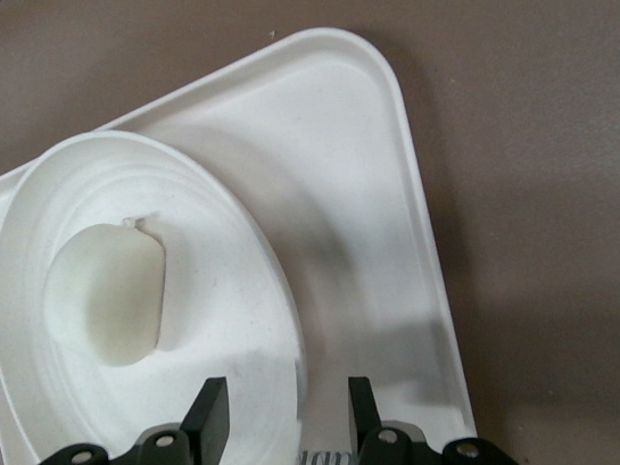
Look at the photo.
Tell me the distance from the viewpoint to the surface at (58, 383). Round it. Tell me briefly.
Looking through the camera, the surface at (58, 383) is about 10 in away.
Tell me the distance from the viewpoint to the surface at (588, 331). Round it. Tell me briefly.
Looking through the camera, the surface at (588, 331) is about 6 in away.
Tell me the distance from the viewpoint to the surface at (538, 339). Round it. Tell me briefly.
Looking through the camera, the surface at (538, 339) is about 6 in away.
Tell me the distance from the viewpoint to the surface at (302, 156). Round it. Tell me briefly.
Looking through the camera, the surface at (302, 156) is about 7 in away.
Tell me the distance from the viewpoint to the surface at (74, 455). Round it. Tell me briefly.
Looking through the camera, the surface at (74, 455) is about 4 in away.
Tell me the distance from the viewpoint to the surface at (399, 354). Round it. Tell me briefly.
Looking through the camera, the surface at (399, 354) is about 7 in away.
